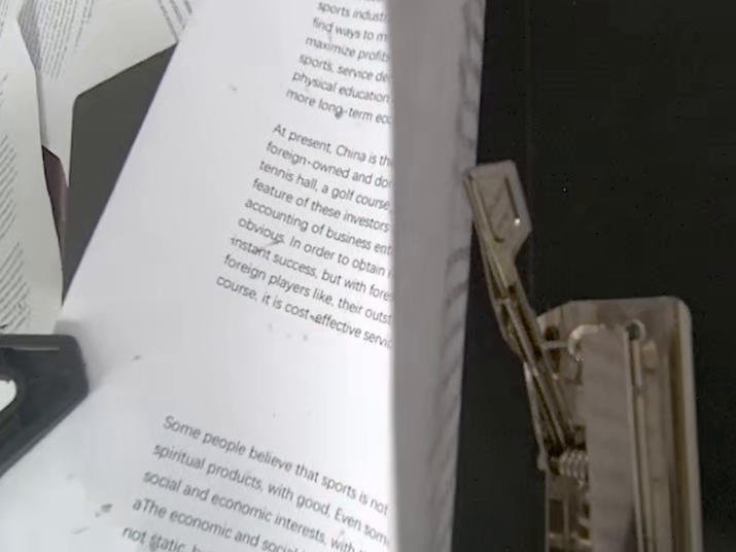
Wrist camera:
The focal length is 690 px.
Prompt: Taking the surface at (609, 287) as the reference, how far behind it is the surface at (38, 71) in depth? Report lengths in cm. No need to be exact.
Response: Around 23 cm deeper.

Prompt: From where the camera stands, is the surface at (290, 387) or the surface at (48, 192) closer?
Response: Should be the surface at (290, 387).

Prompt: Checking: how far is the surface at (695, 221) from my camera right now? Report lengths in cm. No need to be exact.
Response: I'd say 14 cm.

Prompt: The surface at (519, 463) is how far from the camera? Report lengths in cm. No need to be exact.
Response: It's roughly 17 cm from the lens.

